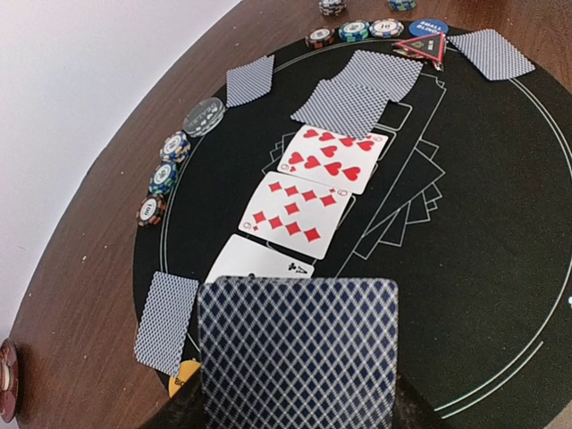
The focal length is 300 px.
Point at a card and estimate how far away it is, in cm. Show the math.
Position in the image: (292, 212)
Edge pixels: (282, 245), (306, 180)
Size in the image = sqrt((306 - 282)**2 + (245 - 180)**2) = 69 px
Physical size ~ 5.9 cm
Distance from the camera = focal length * physical size / size in the image = 300 * 5.9 / 69 = 25.7 cm
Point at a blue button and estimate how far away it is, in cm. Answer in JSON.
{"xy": [424, 27], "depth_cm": 28.5}
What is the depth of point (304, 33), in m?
0.376
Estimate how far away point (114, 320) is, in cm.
28.0
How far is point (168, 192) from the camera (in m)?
0.323
